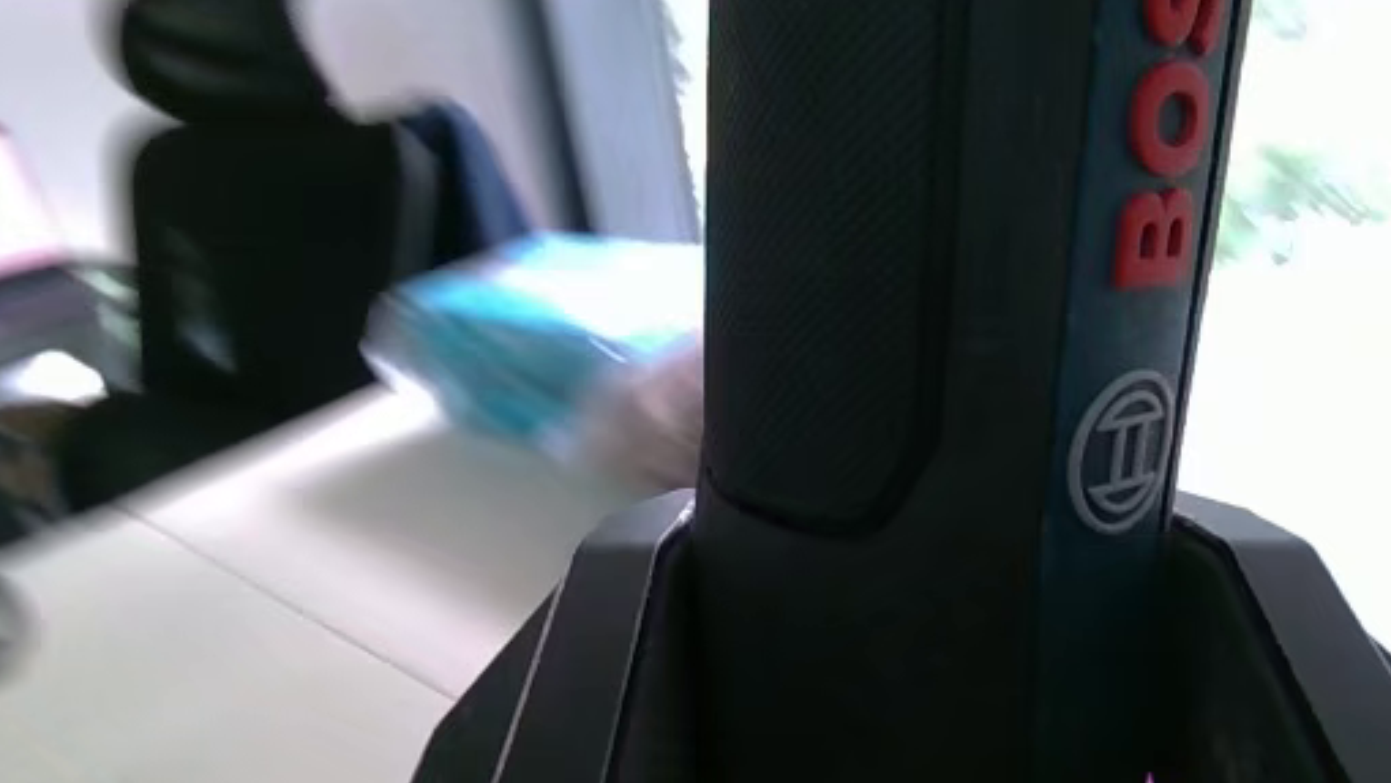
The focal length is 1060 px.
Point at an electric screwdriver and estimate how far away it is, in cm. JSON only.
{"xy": [980, 31], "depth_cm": 5.9}
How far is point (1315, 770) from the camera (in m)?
0.060
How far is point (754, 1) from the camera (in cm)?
6.7
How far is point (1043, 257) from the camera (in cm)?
6.3
